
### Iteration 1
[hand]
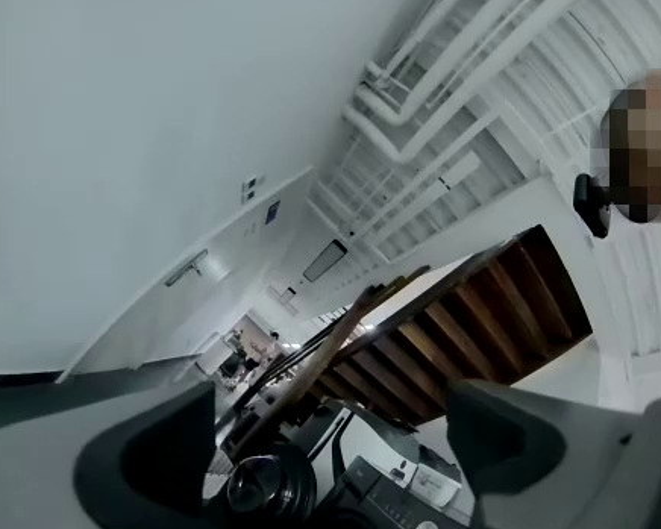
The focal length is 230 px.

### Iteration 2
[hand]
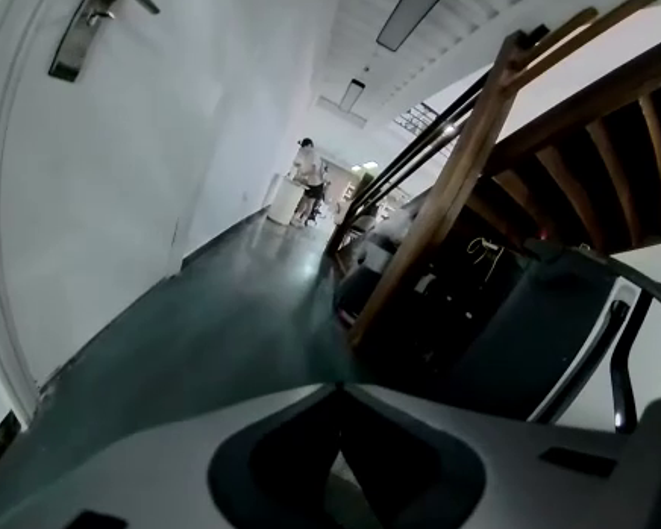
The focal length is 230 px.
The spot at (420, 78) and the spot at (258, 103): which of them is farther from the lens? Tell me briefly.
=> The spot at (420, 78) is further.
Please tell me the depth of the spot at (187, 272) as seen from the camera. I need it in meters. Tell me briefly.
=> Around 1.31m.
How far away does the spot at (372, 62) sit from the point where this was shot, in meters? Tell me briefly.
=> About 2.32m from the camera.
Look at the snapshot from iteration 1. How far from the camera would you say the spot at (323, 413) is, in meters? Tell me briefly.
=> The depth is 1.32m.
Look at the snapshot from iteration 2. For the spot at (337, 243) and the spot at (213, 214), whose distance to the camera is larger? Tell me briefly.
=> The spot at (337, 243) is the more distant one.
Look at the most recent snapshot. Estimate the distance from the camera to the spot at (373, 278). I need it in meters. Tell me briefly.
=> Its depth is about 1.57m.
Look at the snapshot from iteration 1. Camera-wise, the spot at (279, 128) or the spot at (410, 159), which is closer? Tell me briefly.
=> Going with the spot at (279, 128).
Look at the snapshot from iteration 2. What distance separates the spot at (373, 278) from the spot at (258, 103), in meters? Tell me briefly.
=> That's roughly 1.45m.
